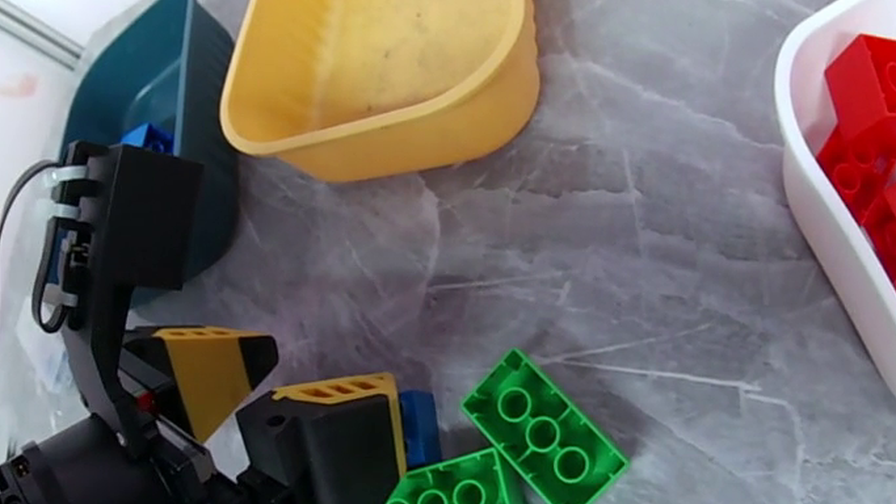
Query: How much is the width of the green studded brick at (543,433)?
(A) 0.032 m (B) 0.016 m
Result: A
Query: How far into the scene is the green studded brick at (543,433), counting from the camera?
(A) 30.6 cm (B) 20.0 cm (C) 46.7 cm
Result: B
